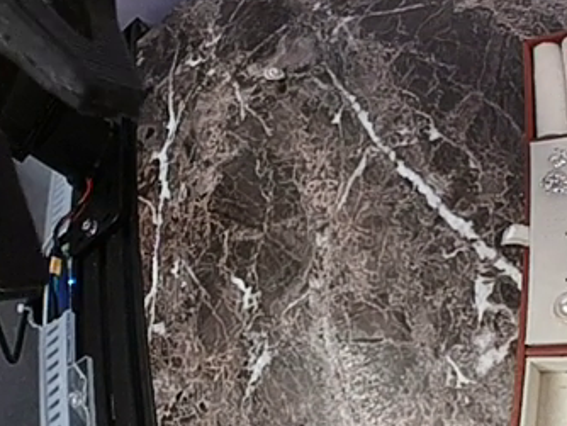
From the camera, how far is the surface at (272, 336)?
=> Its depth is about 30.2 cm.
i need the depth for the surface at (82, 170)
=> 48.6 cm.
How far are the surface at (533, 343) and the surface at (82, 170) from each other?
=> About 40.5 cm apart.
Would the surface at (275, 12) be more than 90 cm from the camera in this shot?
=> No.
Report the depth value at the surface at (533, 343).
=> Roughly 19.2 cm from the viewpoint.
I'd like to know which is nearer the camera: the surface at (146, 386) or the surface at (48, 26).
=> That would be the surface at (48, 26).
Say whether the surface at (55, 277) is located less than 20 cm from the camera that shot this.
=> No.
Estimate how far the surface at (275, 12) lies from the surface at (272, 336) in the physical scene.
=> That's roughly 27.4 cm.
